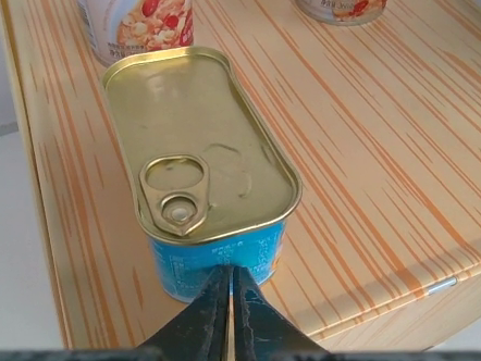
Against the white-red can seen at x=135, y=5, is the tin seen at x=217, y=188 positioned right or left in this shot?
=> right
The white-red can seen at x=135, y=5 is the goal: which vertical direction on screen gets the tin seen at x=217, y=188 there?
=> up
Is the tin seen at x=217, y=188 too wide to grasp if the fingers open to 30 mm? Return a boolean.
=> true
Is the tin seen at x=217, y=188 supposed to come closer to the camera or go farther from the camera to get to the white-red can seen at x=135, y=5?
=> farther
